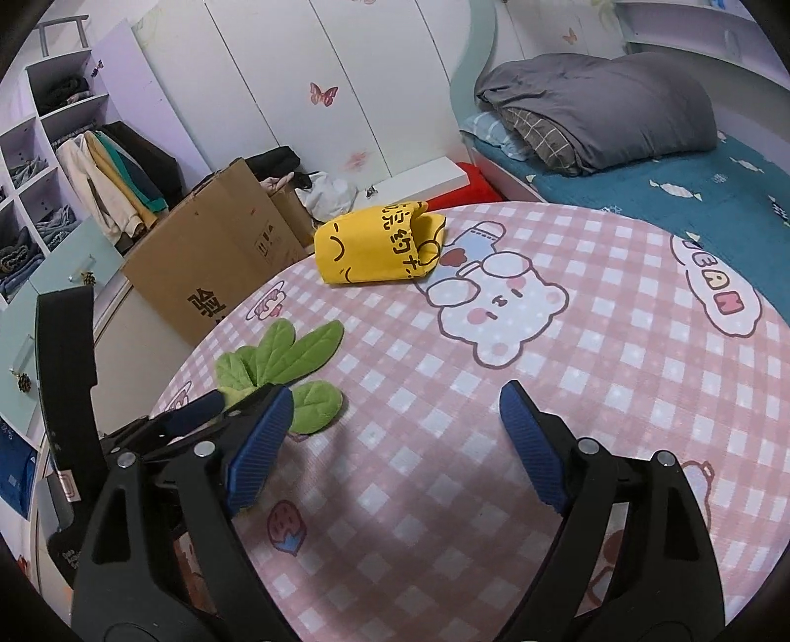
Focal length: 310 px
The real width of the yellow packet is roughly 5.5 cm.
The physical length of the yellow packet comes to roughly 10.1 cm.
In the depth comparison of the yellow packet and the grey quilt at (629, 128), the closer one is the yellow packet.
